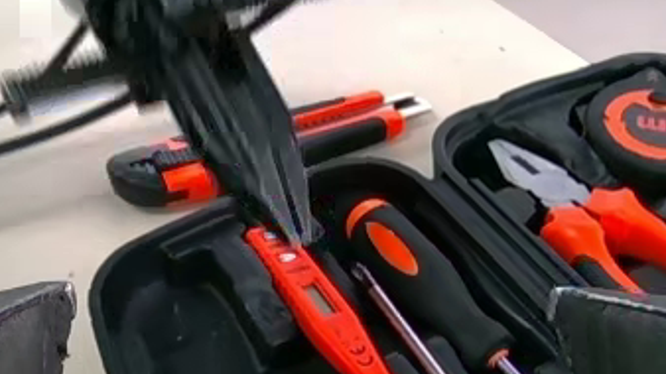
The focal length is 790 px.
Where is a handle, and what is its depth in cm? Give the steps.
Position in the image: (404, 260)
Edge pixels: (403, 308), (449, 262)
Apparent span = √((449 − 403)² + (308 − 262)²) = 65 px
True span ≈ 2.4 cm
Distance from the camera = focal length × true span / apparent span = 790 × 2.4 / 65 = 29.2 cm
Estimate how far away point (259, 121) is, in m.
0.263
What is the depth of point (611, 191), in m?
0.301
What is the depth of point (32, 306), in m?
0.089
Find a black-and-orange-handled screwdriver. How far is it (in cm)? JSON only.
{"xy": [322, 310], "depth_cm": 27.5}
